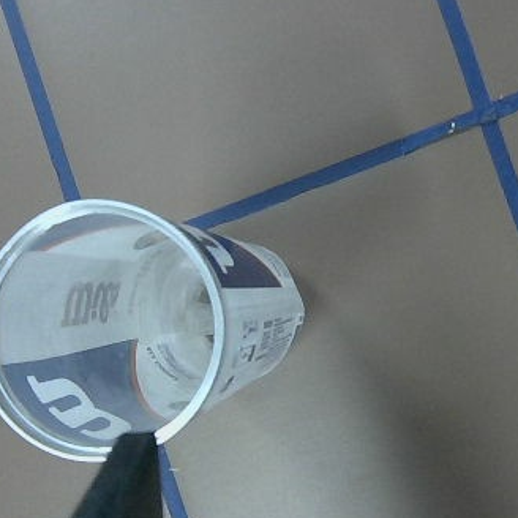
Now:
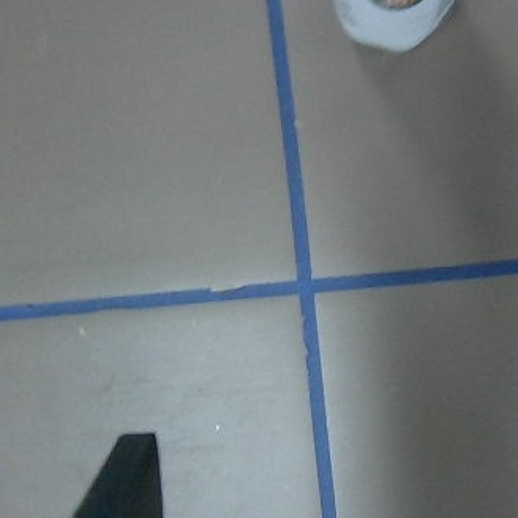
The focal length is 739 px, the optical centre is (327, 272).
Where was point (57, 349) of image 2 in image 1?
out of view
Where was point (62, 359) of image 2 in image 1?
out of view
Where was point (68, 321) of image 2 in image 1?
out of view
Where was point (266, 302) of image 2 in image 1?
out of view
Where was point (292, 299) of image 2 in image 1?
out of view
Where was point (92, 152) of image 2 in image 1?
out of view
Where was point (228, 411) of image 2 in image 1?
out of view
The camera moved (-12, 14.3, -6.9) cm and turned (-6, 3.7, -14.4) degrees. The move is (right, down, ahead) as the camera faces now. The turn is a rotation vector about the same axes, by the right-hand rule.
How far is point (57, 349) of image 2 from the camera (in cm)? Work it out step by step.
Same point in image 1: out of view, so can't triangulate
Depth by eye ≈ 49.9 cm
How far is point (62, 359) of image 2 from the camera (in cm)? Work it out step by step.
Same point in image 1: out of view, so can't triangulate
Depth by eye ≈ 50.0 cm
